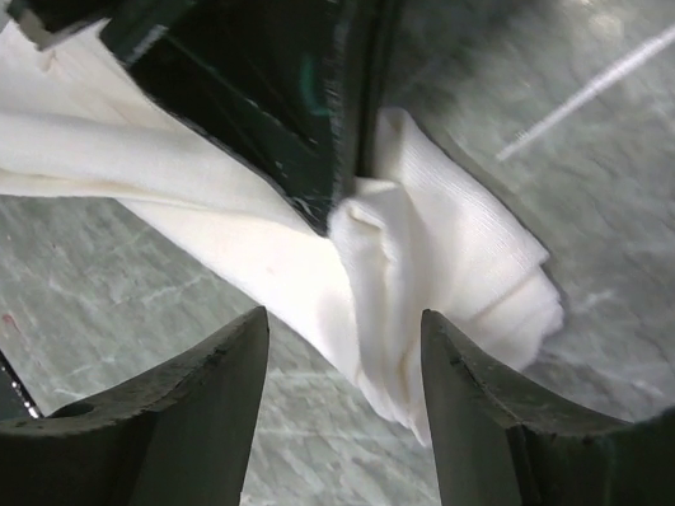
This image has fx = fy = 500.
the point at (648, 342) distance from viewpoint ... 15 cm
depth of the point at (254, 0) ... 12 cm
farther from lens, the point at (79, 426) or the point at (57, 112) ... the point at (57, 112)
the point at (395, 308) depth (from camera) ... 16 cm
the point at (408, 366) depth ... 18 cm
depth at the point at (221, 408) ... 10 cm
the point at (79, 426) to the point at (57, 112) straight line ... 22 cm
